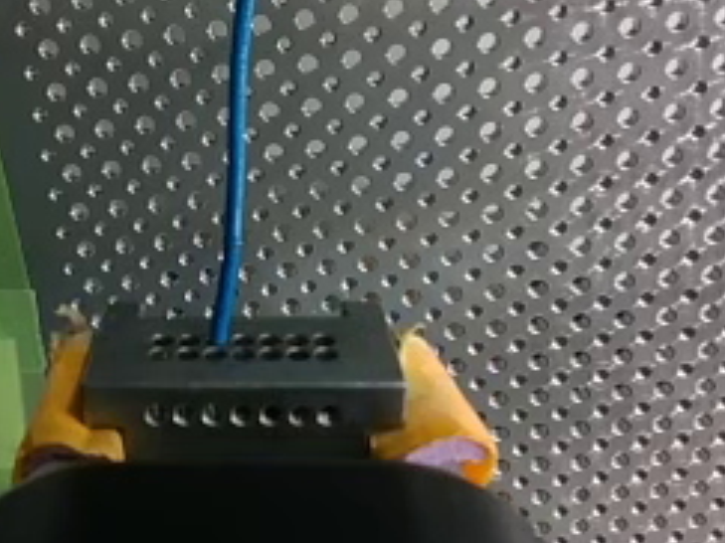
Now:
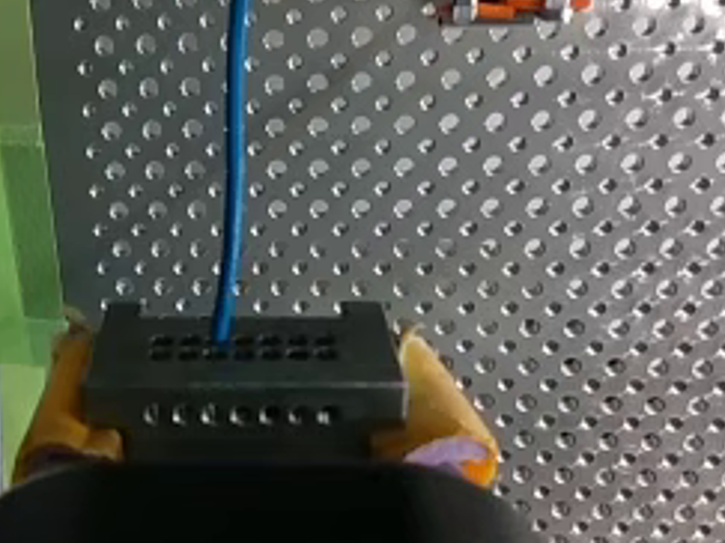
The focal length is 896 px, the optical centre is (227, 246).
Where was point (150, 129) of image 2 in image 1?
[96, 87]
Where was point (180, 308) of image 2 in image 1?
[150, 272]
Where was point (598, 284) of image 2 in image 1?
[557, 204]
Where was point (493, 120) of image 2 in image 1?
[440, 47]
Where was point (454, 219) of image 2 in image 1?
[409, 150]
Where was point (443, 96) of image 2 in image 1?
[387, 27]
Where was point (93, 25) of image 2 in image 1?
out of view
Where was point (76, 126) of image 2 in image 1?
[19, 90]
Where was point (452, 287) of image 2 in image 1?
[413, 221]
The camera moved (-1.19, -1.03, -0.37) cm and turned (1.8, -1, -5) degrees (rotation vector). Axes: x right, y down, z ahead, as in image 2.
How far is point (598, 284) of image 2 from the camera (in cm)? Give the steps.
Same point in image 1: (557, 204)
Lens distortion: small
Corrected for the turn = (557, 204) rotated by (-1.8, 1, 5) degrees = (576, 262)
Shift in x = 576 - 598 = -22 px
Pixels from centre = 576 - 227 = 349 px
Depth = (focal length × move right - pixels from centre × move ahead) / shift = (896 × (-1.19) - 349 × (-0.37)) / (-22) = (-1066.24 - (-129.13)) / (-22) = -937.11 / (-22) = 42.6 cm
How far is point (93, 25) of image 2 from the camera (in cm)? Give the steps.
Same point in image 1: out of view, so can't triangulate
Estimated depth ≈ 42.1 cm
